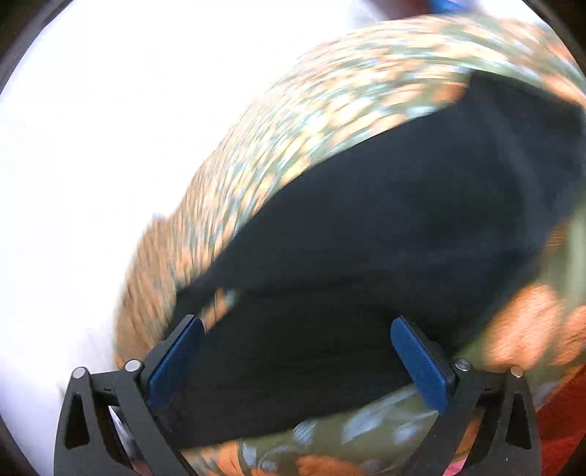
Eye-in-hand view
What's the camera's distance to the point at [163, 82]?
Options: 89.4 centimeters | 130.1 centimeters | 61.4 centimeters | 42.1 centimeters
130.1 centimeters
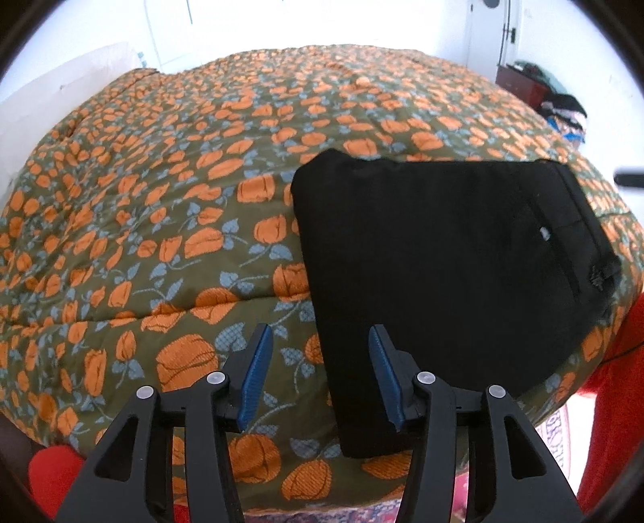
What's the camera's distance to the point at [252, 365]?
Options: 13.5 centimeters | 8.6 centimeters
8.6 centimeters
